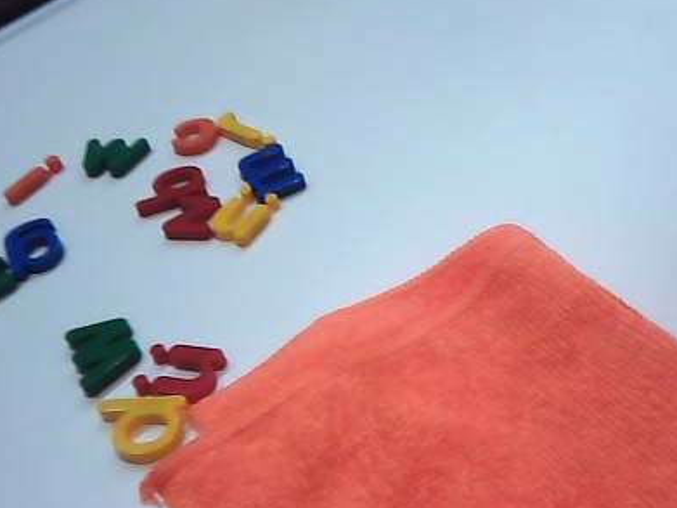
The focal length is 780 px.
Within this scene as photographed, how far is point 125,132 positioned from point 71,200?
0.05 meters

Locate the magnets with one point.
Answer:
[193, 222]

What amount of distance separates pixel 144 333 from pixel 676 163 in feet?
0.72

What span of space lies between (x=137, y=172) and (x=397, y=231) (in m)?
0.14

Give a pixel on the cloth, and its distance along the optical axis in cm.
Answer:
(525, 458), 21.3 cm

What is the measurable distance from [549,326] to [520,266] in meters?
0.03

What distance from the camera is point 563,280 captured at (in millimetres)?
257

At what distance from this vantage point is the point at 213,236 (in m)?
0.33

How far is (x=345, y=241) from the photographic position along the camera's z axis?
31.7 cm

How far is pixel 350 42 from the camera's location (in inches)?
16.99

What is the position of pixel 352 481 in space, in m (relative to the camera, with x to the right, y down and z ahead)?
(0.004, 0.060, 0.208)

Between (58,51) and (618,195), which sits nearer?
(618,195)

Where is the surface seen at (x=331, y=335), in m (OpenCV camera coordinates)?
(-0.002, 0.027, 0.261)

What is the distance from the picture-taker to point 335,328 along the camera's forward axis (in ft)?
0.86

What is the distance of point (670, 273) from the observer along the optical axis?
274mm

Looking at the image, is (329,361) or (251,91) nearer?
(329,361)

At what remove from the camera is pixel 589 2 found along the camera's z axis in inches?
16.39

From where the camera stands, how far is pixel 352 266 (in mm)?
306

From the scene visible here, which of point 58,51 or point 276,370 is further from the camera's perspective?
point 58,51
